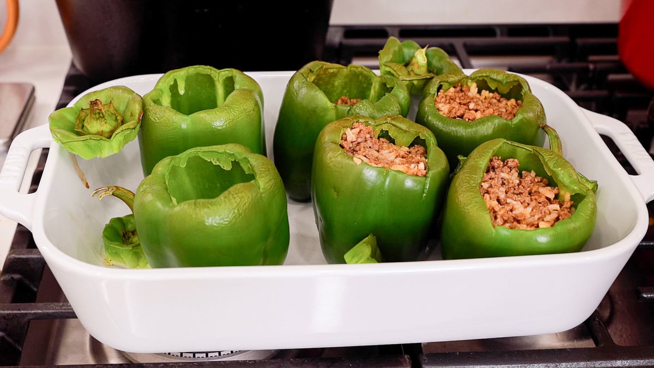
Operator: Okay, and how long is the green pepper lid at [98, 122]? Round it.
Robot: 2 inches
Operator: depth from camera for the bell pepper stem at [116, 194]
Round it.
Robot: 23 inches
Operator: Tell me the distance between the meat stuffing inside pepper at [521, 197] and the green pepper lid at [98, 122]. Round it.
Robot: 10 inches
